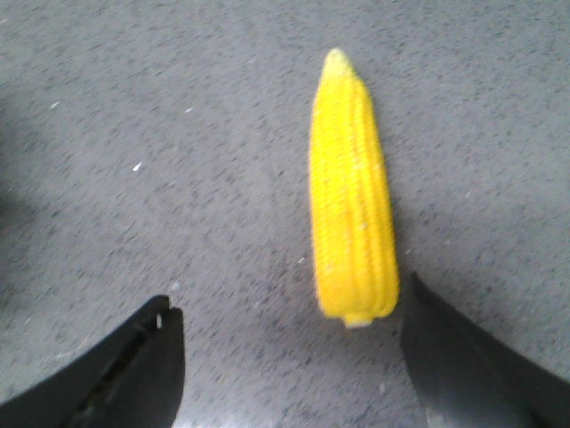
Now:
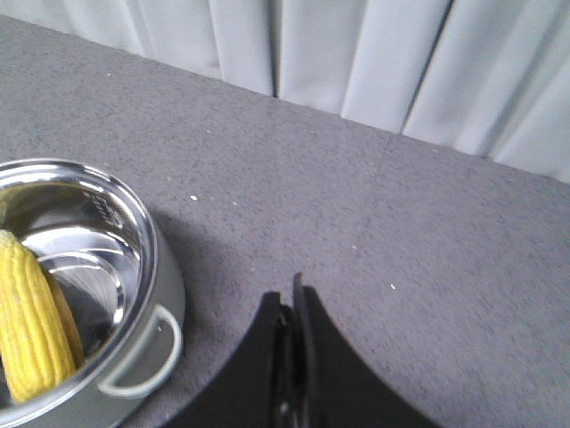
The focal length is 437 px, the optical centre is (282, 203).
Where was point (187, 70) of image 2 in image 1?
out of view
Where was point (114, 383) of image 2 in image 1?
out of view
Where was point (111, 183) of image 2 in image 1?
out of view
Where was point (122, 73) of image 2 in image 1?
out of view
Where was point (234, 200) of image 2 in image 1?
[0, 17]
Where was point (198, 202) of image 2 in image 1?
out of view
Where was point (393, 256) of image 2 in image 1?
[251, 23]
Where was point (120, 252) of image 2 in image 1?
out of view
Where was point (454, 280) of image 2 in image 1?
[340, 27]
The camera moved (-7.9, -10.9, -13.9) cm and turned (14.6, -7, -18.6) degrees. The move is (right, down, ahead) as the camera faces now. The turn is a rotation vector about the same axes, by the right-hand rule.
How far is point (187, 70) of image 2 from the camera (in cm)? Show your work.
Same point in image 1: out of view, so can't triangulate
Depth ≈ 69.4 cm
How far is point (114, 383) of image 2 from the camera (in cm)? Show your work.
Same point in image 1: out of view, so can't triangulate
Depth ≈ 32.0 cm
